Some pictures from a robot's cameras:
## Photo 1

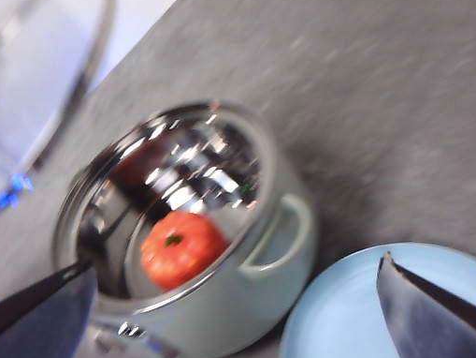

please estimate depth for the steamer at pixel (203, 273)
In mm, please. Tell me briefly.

313 mm, roughly.

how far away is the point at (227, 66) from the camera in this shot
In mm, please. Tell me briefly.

722 mm from the camera.

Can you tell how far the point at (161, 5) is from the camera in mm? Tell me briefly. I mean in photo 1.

Maybe 1119 mm.

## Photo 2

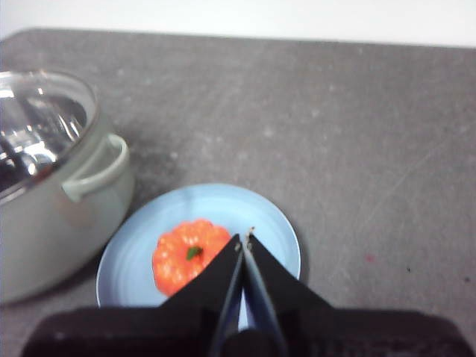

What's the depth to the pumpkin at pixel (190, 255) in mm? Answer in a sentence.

It's roughly 299 mm from the lens.

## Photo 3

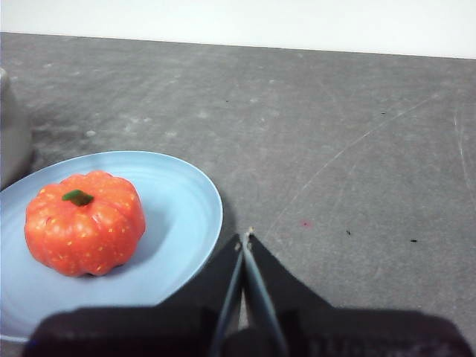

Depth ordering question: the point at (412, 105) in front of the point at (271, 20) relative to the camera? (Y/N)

Y

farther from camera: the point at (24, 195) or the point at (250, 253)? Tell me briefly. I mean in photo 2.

The point at (24, 195).

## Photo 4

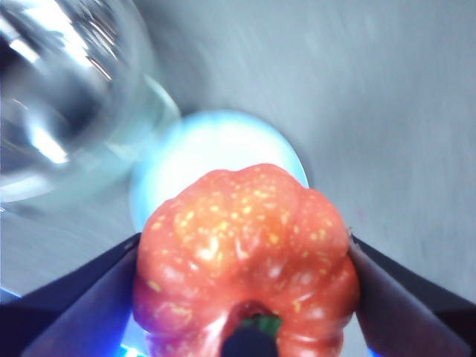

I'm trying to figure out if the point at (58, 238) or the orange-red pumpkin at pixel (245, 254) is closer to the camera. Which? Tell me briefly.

The orange-red pumpkin at pixel (245, 254), it seems.

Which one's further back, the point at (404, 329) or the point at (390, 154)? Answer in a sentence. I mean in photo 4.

The farther one is the point at (390, 154).

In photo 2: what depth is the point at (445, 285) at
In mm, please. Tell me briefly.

323 mm, roughly.

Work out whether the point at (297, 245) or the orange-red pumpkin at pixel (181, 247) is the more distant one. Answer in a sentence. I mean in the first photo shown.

It would be the orange-red pumpkin at pixel (181, 247).

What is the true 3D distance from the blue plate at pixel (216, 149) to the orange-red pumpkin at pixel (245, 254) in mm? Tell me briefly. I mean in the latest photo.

~323 mm

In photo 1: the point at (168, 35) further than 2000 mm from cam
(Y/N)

N

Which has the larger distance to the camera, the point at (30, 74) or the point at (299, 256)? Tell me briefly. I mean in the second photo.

The point at (30, 74), by depth.

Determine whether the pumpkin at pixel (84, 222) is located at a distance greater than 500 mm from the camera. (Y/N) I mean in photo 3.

N

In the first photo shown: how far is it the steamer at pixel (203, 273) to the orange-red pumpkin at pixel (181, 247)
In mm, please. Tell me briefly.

About 74 mm, straight-line.

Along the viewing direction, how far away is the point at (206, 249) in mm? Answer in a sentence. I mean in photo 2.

I'd estimate 306 mm.

